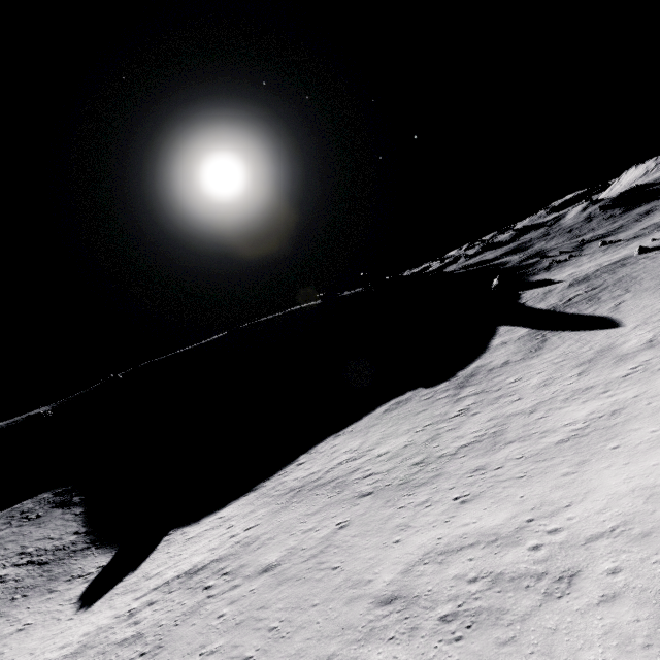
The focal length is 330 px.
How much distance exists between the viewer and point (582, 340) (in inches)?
1196

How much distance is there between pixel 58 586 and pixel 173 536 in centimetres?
956

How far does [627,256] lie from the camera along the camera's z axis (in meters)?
50.2

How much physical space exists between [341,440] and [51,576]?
1134 inches

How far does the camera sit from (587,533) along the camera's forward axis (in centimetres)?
1036

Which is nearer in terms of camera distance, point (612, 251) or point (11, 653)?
point (11, 653)

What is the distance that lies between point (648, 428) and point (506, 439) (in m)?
6.43

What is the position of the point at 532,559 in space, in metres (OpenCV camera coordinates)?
(6.38, 7.22, 10.39)

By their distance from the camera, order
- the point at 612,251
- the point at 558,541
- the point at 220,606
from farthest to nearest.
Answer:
the point at 612,251 > the point at 220,606 > the point at 558,541

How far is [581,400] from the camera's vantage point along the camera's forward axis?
19922 millimetres

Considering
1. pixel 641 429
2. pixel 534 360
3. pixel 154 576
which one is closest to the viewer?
pixel 641 429

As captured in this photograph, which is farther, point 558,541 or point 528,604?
point 558,541

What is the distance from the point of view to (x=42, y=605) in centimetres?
2556

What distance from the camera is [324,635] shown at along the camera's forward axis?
11141 mm

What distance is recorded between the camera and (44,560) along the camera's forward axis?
107ft

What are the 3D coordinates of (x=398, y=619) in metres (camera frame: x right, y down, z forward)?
(2.18, 9.18, 10.47)

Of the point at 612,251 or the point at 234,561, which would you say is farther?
the point at 612,251

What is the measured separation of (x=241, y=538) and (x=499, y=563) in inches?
708

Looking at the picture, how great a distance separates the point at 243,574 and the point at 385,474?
9.79 m

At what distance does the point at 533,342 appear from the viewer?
3669cm

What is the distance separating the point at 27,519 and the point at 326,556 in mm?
47898

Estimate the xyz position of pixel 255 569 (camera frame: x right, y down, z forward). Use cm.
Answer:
(-395, 1267, 1744)

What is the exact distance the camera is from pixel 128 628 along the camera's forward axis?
1783 centimetres
